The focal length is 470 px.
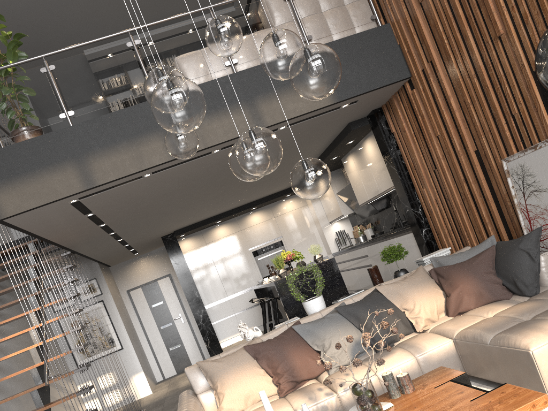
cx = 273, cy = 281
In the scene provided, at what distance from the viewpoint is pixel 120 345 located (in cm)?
870

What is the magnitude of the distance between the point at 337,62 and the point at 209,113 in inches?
108

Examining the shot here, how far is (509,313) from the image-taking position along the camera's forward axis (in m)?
3.33

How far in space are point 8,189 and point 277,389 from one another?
2.98m

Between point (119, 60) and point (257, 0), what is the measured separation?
1.71 metres

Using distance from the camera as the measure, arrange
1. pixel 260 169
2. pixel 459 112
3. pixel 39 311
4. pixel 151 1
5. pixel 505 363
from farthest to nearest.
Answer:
pixel 151 1 > pixel 39 311 > pixel 459 112 > pixel 505 363 > pixel 260 169

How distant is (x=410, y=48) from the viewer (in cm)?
474

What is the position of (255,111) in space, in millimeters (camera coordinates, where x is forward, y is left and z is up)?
(4618, 182, 1683)

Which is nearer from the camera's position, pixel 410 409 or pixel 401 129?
pixel 410 409

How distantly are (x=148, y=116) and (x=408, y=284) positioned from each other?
286 centimetres

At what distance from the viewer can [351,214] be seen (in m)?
9.18

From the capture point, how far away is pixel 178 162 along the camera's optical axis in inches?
183

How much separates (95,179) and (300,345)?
2431 millimetres

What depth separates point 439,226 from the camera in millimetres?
5494

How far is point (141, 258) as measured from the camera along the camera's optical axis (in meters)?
10.0

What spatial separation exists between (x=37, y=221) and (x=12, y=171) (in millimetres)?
613

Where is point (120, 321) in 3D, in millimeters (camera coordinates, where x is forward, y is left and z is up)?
(8737, 2870, -749)

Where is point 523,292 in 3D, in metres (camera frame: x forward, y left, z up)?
(3.65, -1.94, -0.09)

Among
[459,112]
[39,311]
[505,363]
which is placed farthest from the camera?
[39,311]

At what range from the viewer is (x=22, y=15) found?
21.6ft

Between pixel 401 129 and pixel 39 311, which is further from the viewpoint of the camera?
pixel 39 311

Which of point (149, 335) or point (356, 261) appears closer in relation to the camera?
point (356, 261)

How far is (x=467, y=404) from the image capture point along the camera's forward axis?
2288mm
